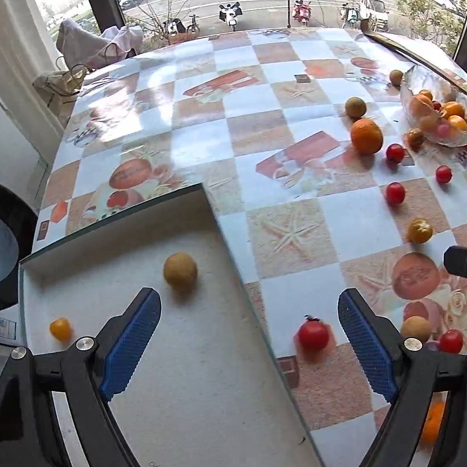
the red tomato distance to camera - 159 mm
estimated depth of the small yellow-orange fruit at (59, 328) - 169 mm
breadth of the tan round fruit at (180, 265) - 26 mm
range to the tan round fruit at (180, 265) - 181 mm
